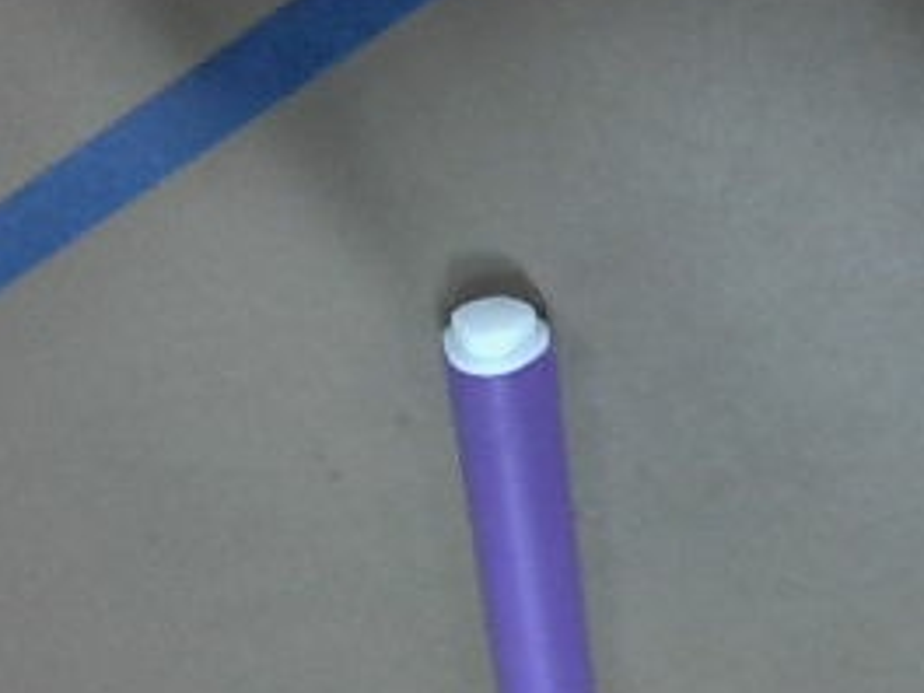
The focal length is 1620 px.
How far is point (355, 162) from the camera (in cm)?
22.2
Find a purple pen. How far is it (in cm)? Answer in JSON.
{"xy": [498, 341], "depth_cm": 22.2}
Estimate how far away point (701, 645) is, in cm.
26.3
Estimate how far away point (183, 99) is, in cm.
21.7
